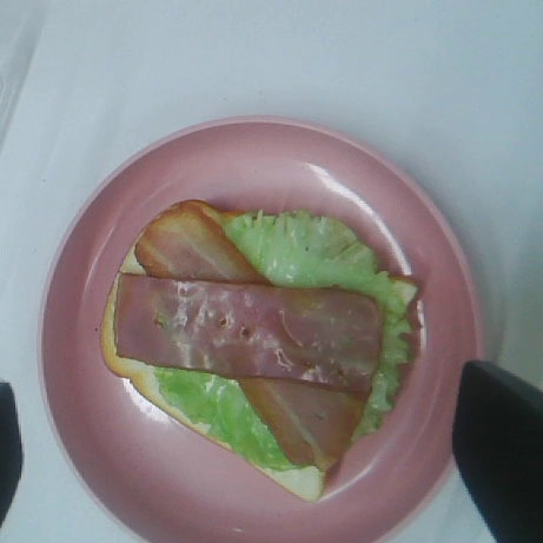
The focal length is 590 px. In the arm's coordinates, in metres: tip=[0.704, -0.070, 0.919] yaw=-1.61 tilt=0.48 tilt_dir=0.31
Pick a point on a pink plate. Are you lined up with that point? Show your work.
Pink plate: pixel (185, 494)
Spot straight below the gripper: (275, 359)
Error right in the picture ≈ -0.045 m
Error up in the picture ≈ -0.067 m
Picture right, in the arm's axes = (cos(yaw), sin(yaw)) = (cos(-1.61), sin(-1.61)) = (-0.039, -0.999)
Picture up, in the arm's axes = (-sin(yaw), cos(yaw)) = (0.999, -0.039)
Move = error right × picture right + error up × picture up = -0.045 × (-0.039, -0.999) + (-0.067) × (0.999, -0.039) = (-0.065, 0.048) m
New position = tip + move = (0.704, -0.070) + (-0.065, 0.048) = (0.639, -0.022) m
Distance to move = √((-0.065)² + 0.048²) = 0.081 m
Lined up (within 0.02 m)? 0.081 ≥ 0.02, so no
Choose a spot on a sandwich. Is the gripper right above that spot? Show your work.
Sandwich: pixel (258, 324)
Spot straight below the gripper: (275, 359)
Error right in the picture ≈ -0.007 m
Error up in the picture ≈ 0.016 m
Picture right, in the arm's axes = (cos(yaw), sin(yaw)) = (cos(-1.61), sin(-1.61)) = (-0.039, -0.999)
Picture up, in the arm's axes = (-sin(yaw), cos(yaw)) = (0.999, -0.039)
Move = error right × picture right + error up × picture up = -0.007 × (-0.039, -0.999) + 0.016 × (0.999, -0.039) = (0.016, 0.006) m
New position = tip + move = (0.704, -0.070) + (0.016, 0.006) = (0.720, -0.064) m
Distance to move = √(0.016² + 0.006²) = 0.017 m
Lined up (within 0.02 m)? 0.017 < 0.02, so yes
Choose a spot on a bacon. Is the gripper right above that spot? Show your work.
Bacon: pixel (313, 436)
Spot straight below the gripper: (275, 359)
Error right in the picture ≈ 0.016 m
Error up in the picture ≈ -0.032 m
Picture right, in the arm's axes = (cos(yaw), sin(yaw)) = (cos(-1.61), sin(-1.61)) = (-0.039, -0.999)
Picture up, in the arm's axes = (-sin(yaw), cos(yaw)) = (0.999, -0.039)
Move = error right × picture right + error up × picture up = 0.016 × (-0.039, -0.999) + (-0.032) × (0.999, -0.039) = (-0.033, -0.015) m
New position = tip + move = (0.704, -0.070) + (-0.033, -0.015) = (0.671, -0.085) m
Distance to move = √((-0.033)² + (-0.015)²) = 0.036 m
Lined up (within 0.02 m)? 0.036 ≥ 0.02, so no
